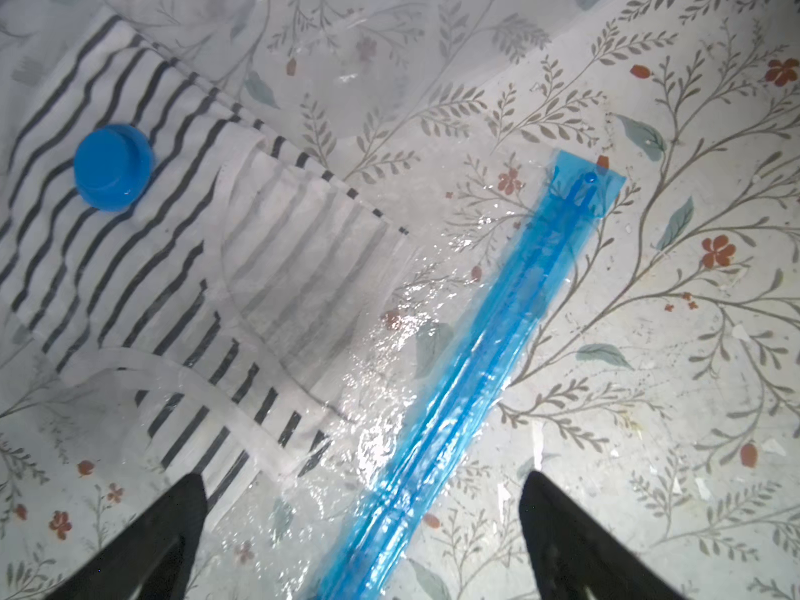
Gripper aimed at the blue zip seal strip at pixel column 494, row 331, within 5 centimetres? -> no
Q: lateral offset of the round blue valve cap at pixel column 112, row 165 from the end effector's fingertips. Round it. -> 15 centimetres to the left, roughly.
Tell me the up/down offset of the round blue valve cap at pixel column 112, row 165 relative to the end effector's line of sight in the wrist image. Round it. -> That's 6 centimetres up, gripper frame.
if the hand moves 9 centimetres straight ahead, does it still fall short of the round blue valve cap at pixel column 112, row 165 -> yes
I want to know how far the blue zip seal strip at pixel column 494, row 331 is from the camera. Round it. -> Estimated at 18 centimetres.
